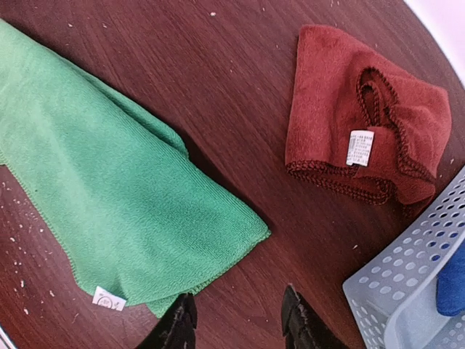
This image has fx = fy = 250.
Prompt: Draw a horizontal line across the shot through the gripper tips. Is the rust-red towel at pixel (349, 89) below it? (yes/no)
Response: no

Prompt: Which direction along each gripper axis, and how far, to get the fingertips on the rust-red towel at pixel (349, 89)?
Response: right: 99 mm; up: 77 mm; forward: 146 mm

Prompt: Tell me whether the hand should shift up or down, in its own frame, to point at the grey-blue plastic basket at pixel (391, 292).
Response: down

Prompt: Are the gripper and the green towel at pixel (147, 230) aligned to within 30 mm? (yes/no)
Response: no

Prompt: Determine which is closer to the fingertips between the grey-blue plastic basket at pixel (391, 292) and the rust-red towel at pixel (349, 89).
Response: the grey-blue plastic basket

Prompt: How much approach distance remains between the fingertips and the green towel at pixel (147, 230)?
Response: 73 mm

